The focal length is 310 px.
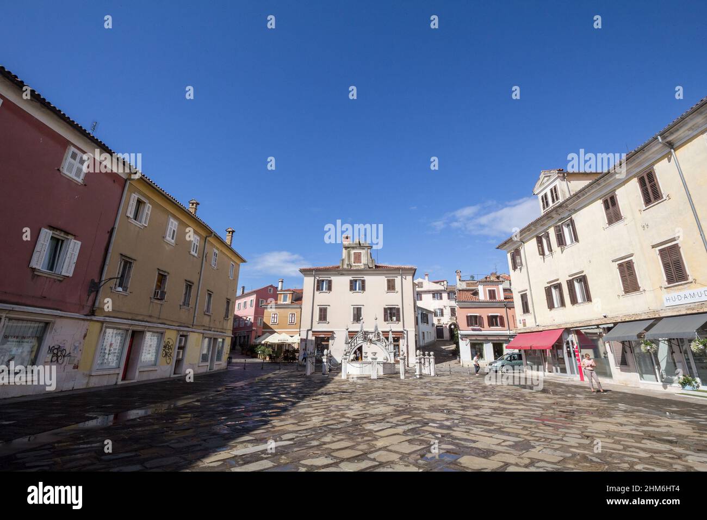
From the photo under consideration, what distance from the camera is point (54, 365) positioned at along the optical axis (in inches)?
432

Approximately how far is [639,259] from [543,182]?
9.42 m

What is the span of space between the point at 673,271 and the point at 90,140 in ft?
81.3

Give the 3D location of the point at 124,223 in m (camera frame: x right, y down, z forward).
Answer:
(-10.74, -1.72, 14.45)

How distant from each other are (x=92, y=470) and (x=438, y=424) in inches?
232

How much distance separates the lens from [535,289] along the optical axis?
21625mm

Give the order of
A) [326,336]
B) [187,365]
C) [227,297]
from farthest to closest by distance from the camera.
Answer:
[326,336], [227,297], [187,365]

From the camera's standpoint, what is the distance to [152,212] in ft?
54.3

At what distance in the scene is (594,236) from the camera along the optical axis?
55.5 feet

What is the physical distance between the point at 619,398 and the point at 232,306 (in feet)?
82.2

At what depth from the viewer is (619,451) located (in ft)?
15.9

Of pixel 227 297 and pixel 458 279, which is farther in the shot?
pixel 458 279

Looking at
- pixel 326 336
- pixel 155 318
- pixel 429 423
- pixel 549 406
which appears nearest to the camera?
pixel 429 423

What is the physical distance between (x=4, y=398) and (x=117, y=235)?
7111mm

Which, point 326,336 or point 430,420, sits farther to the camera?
point 326,336

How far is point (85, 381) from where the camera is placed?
12.2 meters

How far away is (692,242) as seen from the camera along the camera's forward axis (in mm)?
12273

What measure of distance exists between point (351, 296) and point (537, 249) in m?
18.0

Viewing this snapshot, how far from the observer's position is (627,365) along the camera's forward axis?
15.0 meters

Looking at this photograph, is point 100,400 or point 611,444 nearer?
point 611,444

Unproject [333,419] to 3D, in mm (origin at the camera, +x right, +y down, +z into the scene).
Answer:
(-474, 3698, 7168)

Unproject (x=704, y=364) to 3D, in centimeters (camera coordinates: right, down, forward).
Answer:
(1353, 403, 1188)

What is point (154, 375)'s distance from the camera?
1619 centimetres
